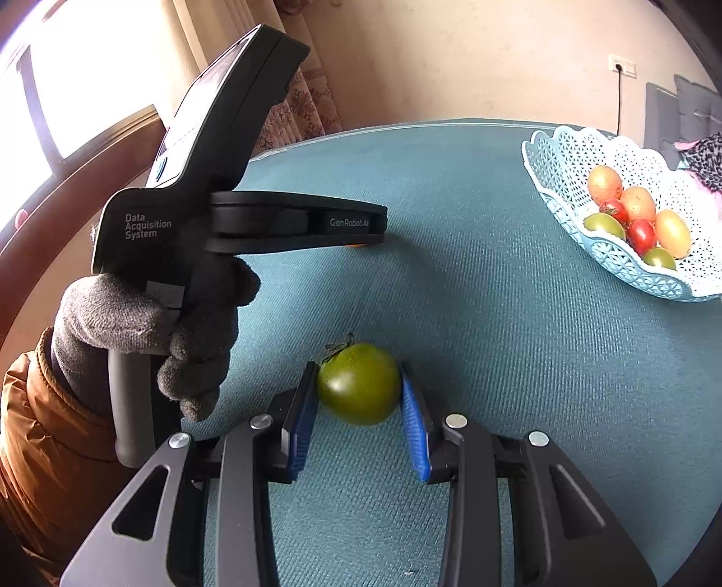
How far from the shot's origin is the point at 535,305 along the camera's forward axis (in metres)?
0.147

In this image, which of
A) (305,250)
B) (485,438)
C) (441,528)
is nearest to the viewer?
(485,438)

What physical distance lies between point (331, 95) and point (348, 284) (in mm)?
1347

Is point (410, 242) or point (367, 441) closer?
point (367, 441)

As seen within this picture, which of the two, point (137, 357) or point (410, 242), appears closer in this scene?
point (137, 357)

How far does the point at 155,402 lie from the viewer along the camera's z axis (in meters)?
0.094

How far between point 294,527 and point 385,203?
26.7 cm

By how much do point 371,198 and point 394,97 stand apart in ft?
3.993

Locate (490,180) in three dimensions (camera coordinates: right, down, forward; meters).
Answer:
(0.136, -0.121, 0.244)

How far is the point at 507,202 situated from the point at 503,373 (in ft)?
0.543

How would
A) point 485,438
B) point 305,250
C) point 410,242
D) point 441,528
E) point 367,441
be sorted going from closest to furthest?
point 485,438 → point 441,528 → point 367,441 → point 410,242 → point 305,250

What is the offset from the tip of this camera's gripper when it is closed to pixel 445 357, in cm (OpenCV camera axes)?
(4.7, -0.4, 1.6)

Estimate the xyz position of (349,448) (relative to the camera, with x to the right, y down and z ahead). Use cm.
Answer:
(-0.5, 7.7, 12.8)

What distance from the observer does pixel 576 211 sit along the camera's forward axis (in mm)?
177

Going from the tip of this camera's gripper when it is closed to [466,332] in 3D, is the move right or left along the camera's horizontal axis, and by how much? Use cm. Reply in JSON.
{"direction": "right", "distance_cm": 6.1}

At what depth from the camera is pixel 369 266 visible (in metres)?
0.207

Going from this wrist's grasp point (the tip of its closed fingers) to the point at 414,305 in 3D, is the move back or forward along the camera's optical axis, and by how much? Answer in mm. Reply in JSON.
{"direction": "forward", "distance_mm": 44}

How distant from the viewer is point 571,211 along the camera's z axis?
0.363ft

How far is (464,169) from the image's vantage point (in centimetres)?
27.1

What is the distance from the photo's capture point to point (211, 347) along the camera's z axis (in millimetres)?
103

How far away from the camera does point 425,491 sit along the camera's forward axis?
0.104 m

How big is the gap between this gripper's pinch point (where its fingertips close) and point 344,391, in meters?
0.029

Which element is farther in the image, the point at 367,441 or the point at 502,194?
the point at 502,194

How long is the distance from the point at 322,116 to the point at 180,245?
1.384 m

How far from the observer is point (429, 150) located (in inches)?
12.74

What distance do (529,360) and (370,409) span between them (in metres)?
0.093

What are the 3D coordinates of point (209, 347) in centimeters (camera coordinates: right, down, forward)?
(-6.1, 2.0, 10.1)
